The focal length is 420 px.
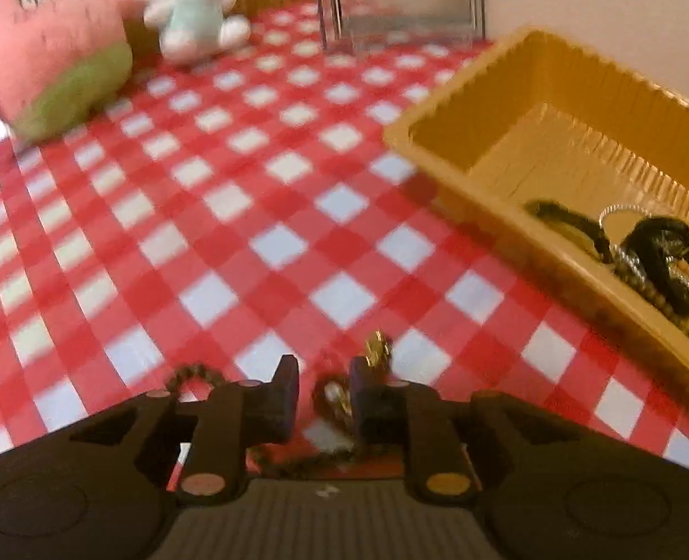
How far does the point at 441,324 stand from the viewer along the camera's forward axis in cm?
22.6

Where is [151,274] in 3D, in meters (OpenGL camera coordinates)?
(-0.121, 0.003, -0.244)

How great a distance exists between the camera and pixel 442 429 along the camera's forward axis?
8.1 cm

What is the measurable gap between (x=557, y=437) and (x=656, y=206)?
0.28 meters

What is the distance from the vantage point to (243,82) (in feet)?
1.29

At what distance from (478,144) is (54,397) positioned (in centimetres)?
32.5

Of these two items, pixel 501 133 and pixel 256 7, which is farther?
pixel 256 7

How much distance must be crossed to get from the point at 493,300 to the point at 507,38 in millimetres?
209

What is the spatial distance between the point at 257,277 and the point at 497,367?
0.475 ft

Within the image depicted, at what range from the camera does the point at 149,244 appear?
259 millimetres

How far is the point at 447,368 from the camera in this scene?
21.0 cm

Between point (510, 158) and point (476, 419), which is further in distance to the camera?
point (510, 158)

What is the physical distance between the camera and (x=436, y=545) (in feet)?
0.16

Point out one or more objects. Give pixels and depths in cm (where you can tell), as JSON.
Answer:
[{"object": "silver bangle", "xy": [626, 260]}, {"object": "checked tablecloth", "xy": [237, 222], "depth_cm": 27.1}, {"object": "yellow tray", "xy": [551, 77], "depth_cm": 29.7}, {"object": "beaded necklace", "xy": [333, 402]}]

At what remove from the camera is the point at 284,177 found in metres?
0.30

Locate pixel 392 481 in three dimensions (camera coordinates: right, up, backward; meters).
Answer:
(0.008, -0.034, -0.064)

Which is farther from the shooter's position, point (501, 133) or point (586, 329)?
point (501, 133)

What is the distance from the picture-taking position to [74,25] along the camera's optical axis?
0.910ft
